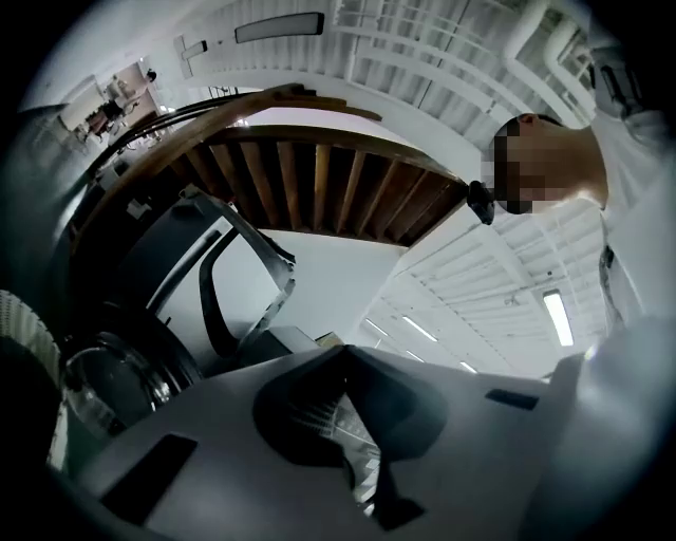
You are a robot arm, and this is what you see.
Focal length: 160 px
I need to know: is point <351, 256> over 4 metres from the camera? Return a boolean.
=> False
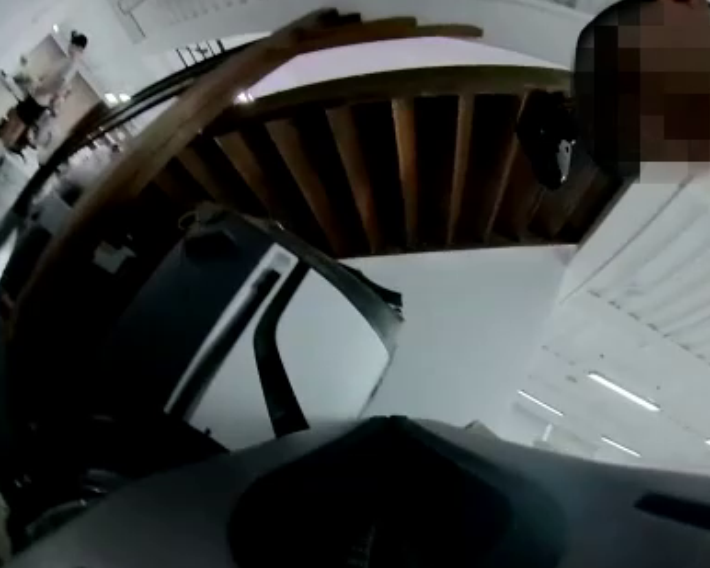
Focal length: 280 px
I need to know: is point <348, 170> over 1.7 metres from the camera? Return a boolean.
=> False
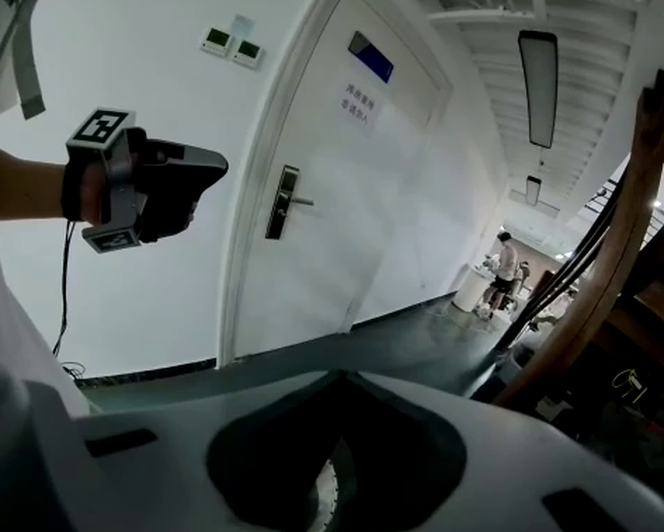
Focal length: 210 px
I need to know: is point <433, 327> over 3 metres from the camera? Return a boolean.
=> False
